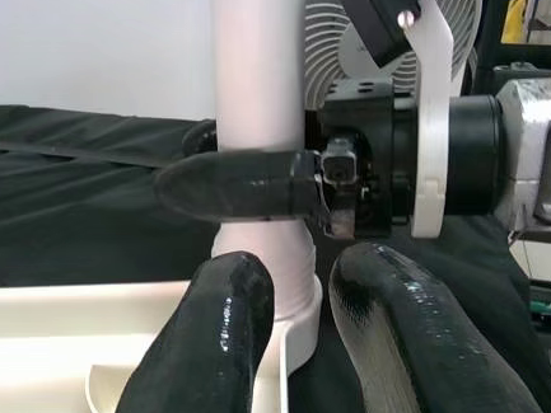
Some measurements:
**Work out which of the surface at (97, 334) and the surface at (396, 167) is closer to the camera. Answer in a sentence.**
Between the surface at (97, 334) and the surface at (396, 167), the lens is nearest to the surface at (396, 167).

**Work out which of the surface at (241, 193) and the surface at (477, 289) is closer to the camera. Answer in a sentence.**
Between the surface at (241, 193) and the surface at (477, 289), the lens is nearest to the surface at (241, 193).

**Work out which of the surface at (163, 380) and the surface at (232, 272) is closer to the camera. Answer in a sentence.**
Between the surface at (163, 380) and the surface at (232, 272), the lens is nearest to the surface at (163, 380).

